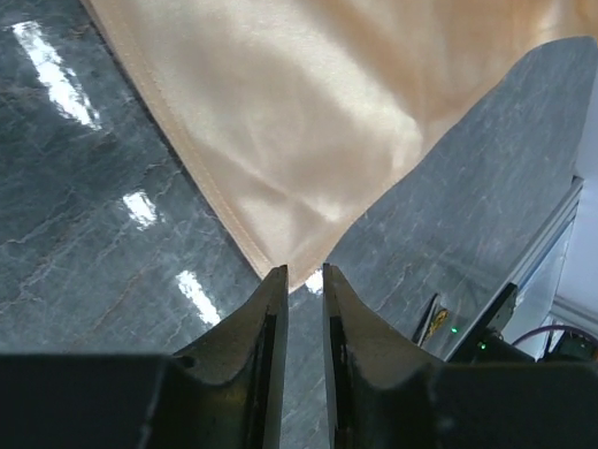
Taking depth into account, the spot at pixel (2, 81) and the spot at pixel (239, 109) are 3.1 inches apart.
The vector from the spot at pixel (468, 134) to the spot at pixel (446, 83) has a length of 2.5 inches.
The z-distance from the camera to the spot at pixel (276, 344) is 3.6 inches.
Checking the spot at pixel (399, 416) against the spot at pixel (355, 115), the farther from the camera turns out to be the spot at pixel (355, 115).
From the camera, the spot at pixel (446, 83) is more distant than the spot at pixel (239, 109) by 3.9 inches.
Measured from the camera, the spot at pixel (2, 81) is 4.7 inches away.
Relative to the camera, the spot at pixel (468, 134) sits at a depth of 12.8 inches.
